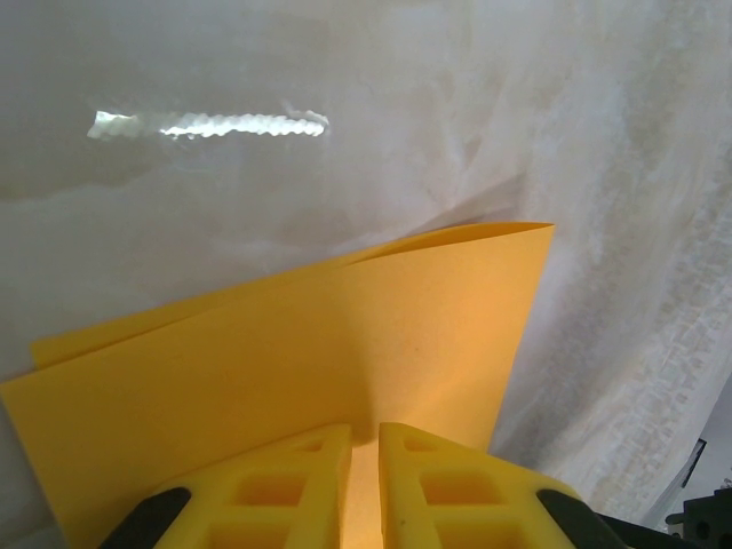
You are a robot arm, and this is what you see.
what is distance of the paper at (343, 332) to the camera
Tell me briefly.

Depth: 7.9 cm.

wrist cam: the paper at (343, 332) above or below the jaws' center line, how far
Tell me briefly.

Nudge it 2.9 cm up.

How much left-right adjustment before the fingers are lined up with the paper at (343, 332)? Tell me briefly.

For the paper at (343, 332): 0.3 cm to the left.

